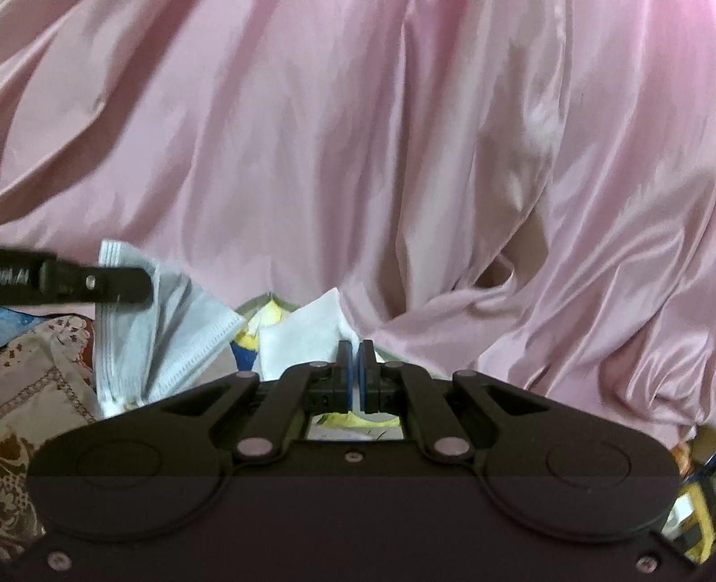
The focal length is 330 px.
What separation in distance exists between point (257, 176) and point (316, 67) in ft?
0.457

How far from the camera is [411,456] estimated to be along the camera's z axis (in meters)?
0.057

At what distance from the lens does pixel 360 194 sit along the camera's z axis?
0.427 metres

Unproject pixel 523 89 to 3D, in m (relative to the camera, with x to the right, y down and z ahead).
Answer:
(0.163, -0.197, 0.279)

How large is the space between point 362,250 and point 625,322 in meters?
0.397

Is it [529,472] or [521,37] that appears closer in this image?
[529,472]

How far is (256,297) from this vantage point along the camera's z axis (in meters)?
0.428

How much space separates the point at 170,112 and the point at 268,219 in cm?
18.5

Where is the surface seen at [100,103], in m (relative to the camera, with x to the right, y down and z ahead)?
(-0.299, -0.200, 0.252)

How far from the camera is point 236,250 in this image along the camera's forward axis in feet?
1.293

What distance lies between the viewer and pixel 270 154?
34.9 centimetres

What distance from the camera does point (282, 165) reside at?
358 millimetres

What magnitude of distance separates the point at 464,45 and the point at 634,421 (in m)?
0.579

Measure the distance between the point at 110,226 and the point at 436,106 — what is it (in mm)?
401

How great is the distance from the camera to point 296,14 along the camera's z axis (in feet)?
0.881

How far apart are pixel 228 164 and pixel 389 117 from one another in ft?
0.651

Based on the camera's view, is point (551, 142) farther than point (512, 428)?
Yes

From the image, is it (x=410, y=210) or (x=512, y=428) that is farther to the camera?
(x=410, y=210)

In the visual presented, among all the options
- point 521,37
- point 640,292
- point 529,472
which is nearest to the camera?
point 529,472

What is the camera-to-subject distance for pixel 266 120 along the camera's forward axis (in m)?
0.328

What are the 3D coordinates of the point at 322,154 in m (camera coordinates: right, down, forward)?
(-0.049, -0.144, 0.366)

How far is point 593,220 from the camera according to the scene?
0.404 m

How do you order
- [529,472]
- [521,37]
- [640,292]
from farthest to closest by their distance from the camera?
[640,292] > [521,37] > [529,472]
